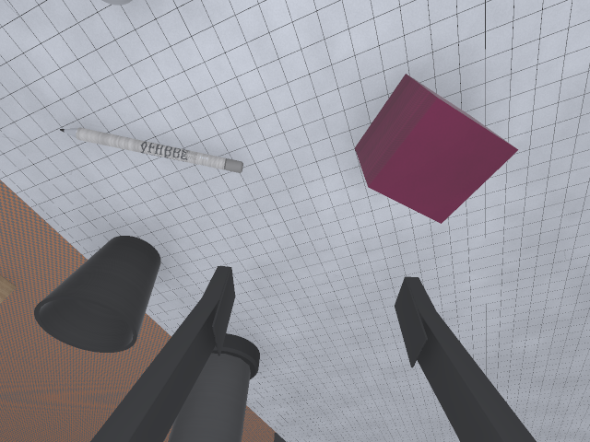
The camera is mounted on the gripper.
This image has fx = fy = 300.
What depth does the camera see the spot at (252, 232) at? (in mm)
It's roughly 260 millimetres from the lens.

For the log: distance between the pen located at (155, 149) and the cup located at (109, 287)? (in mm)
The distance is about 104 millimetres.

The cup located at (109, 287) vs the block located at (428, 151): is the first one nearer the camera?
no

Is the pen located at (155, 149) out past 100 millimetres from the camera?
yes

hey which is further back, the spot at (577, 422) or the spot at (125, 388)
That's the spot at (125, 388).

